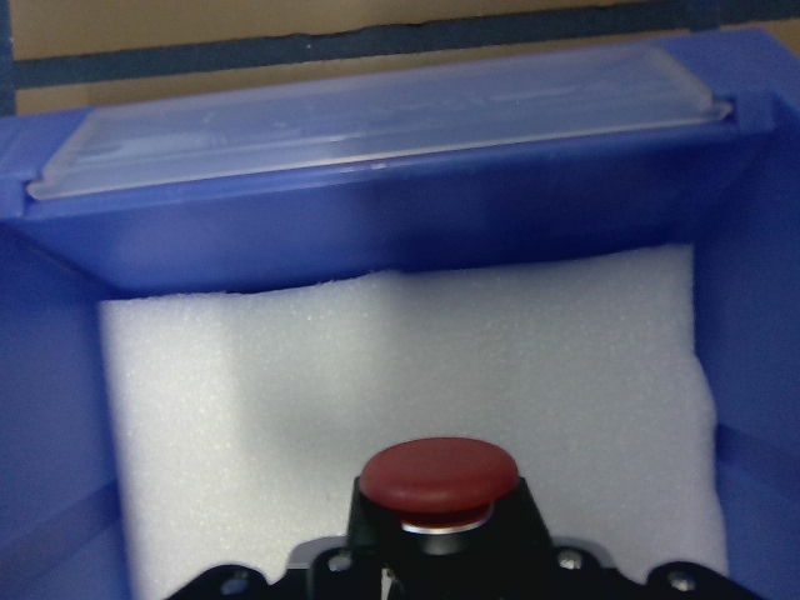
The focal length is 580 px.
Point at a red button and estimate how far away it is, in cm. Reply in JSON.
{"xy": [434, 480], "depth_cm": 13.2}
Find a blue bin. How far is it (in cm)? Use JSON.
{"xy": [490, 188], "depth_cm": 13.7}
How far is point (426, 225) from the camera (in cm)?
15.0
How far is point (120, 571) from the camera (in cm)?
16.6
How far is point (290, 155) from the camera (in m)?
0.132
